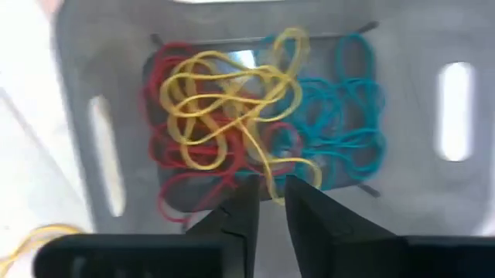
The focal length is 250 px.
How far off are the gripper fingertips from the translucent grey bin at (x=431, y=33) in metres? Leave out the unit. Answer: 0.209
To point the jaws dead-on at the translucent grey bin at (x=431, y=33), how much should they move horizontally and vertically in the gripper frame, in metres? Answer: 0.145 to the right, 0.067 up
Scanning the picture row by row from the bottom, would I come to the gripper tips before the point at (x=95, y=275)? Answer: no
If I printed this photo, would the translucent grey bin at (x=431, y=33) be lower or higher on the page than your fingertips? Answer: higher
